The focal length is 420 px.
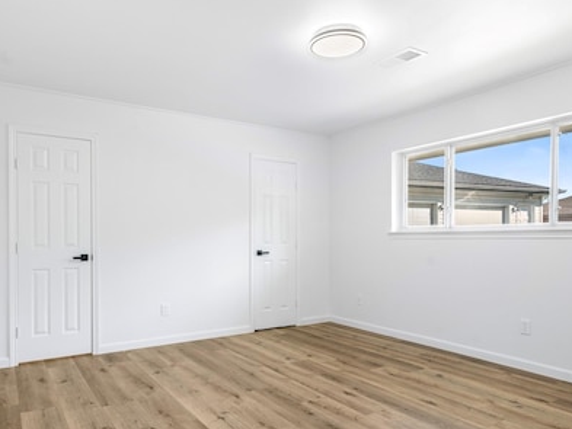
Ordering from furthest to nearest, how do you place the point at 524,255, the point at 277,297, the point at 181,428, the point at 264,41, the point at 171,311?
1. the point at 277,297
2. the point at 171,311
3. the point at 524,255
4. the point at 264,41
5. the point at 181,428

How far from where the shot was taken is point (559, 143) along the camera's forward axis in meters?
3.75

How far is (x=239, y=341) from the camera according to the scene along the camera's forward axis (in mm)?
4651

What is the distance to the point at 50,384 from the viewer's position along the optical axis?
316 cm

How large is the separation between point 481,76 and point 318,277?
3125mm

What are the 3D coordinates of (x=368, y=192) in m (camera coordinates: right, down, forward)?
(1.03, -0.26, 5.32)

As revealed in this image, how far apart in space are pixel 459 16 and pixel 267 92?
186 cm

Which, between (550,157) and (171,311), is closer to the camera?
(550,157)

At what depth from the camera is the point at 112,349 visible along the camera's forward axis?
4.10 meters

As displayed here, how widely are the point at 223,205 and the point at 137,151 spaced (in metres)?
1.16

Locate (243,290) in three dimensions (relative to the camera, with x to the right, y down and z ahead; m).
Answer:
(-0.53, 0.95, 5.09)

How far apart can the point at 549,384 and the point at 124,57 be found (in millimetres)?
4222

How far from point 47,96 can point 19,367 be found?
8.37 feet

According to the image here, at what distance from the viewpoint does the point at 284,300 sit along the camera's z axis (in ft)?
17.9

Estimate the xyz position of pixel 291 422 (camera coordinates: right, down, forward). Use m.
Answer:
(0.03, 1.31, 2.54)

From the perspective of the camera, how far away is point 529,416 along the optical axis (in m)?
2.70

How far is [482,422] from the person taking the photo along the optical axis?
2601mm

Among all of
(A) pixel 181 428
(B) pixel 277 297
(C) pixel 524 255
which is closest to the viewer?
(A) pixel 181 428

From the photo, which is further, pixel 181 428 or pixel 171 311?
pixel 171 311

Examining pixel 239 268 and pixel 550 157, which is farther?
pixel 239 268

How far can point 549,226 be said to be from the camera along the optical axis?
368 cm

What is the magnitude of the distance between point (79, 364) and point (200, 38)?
302 centimetres

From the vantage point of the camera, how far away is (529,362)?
12.0ft
